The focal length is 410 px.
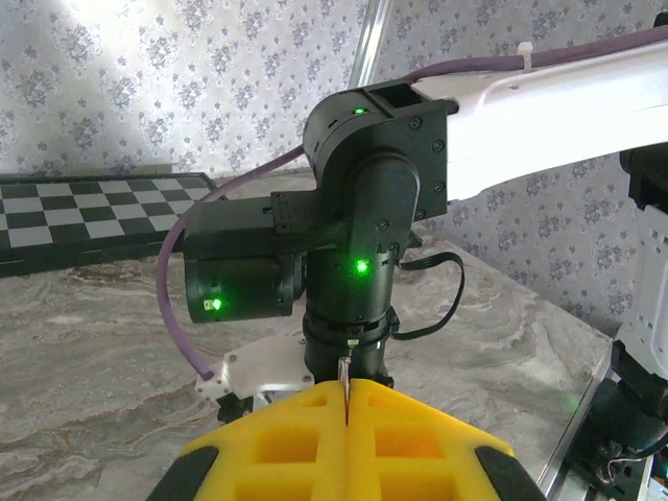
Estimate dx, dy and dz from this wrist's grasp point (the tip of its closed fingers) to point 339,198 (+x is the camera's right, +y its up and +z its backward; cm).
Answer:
(-0.1, 6.1, -10.9)

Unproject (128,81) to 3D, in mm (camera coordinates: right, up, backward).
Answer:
(-334, 269, -644)

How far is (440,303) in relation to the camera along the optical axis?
0.652 metres

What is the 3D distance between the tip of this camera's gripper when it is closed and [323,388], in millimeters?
12

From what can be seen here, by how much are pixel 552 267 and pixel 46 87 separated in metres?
0.907

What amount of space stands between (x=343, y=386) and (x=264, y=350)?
0.748 ft

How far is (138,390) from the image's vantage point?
39.4 cm

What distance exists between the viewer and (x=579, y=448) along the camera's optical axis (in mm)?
458

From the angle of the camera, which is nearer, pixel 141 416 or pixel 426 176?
pixel 426 176

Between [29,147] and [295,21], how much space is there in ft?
1.723

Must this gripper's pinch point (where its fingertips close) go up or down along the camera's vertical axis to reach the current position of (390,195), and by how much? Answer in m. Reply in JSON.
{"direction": "up", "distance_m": 0.061}

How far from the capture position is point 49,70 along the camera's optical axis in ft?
1.850

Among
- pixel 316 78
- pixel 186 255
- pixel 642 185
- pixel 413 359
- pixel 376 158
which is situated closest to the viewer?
pixel 376 158

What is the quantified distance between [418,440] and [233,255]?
0.559ft

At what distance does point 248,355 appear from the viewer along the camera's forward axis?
29.5 centimetres

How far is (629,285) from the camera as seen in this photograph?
72.2cm

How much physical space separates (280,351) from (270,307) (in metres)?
0.079

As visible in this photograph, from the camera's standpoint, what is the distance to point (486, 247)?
0.892m

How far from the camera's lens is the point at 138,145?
703 millimetres

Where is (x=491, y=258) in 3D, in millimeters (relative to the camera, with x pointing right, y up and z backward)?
(331, -15, -889)

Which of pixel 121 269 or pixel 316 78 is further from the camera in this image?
pixel 316 78

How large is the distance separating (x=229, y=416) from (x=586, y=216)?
729 mm

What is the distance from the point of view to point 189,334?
46.9 centimetres

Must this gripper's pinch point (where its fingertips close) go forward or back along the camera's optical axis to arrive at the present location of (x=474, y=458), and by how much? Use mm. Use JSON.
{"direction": "back", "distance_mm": 33}

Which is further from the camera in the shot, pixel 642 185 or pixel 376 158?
pixel 642 185

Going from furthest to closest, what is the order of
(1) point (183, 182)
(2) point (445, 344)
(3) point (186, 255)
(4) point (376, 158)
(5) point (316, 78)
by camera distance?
1. (5) point (316, 78)
2. (1) point (183, 182)
3. (2) point (445, 344)
4. (3) point (186, 255)
5. (4) point (376, 158)

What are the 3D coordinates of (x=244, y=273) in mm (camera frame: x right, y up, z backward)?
(-52, -12, -224)
